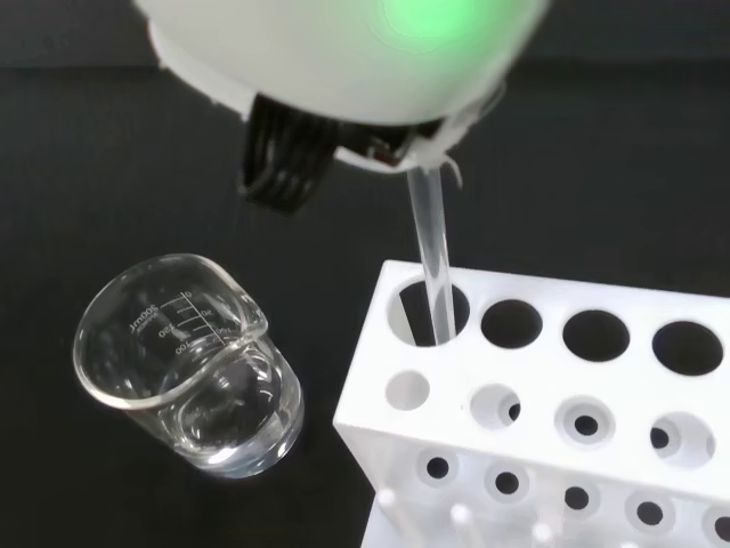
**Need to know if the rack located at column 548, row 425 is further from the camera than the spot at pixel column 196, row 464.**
No.

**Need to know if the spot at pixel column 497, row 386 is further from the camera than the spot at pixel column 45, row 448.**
No.

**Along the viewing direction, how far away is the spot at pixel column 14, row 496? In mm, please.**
356

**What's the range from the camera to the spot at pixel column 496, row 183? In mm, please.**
401

